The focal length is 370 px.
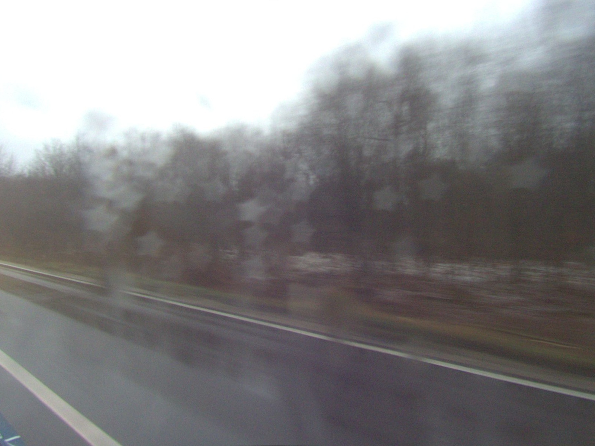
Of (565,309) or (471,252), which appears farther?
(471,252)

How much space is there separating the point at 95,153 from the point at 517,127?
32.2m

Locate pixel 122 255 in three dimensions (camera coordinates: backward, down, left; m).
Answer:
(-20.62, 1.84, 9.97)

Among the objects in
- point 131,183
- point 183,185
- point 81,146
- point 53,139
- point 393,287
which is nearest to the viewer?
point 393,287

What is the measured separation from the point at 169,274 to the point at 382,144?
11.9 meters

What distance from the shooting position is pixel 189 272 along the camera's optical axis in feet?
57.7

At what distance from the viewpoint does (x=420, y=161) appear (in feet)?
44.8

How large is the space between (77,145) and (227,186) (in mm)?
22518

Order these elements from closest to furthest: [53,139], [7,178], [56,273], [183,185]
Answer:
1. [56,273]
2. [183,185]
3. [53,139]
4. [7,178]

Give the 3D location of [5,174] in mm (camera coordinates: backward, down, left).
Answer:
(-46541, -6209, 38371)

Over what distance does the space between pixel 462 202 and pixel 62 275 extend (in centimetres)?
1569

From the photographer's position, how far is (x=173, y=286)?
681 inches

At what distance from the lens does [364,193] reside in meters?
14.4

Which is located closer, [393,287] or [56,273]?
[56,273]

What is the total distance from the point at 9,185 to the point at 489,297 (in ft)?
204

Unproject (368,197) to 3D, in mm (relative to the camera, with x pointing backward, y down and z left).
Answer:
(-14066, -934, -2637)

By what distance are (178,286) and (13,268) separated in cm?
670

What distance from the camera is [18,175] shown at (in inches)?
1974

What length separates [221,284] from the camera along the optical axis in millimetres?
19536

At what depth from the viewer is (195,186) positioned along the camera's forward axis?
89.6 ft

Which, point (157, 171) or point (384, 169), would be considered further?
point (157, 171)

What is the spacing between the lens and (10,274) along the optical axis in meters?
12.5

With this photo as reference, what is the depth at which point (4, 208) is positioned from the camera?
4386 cm
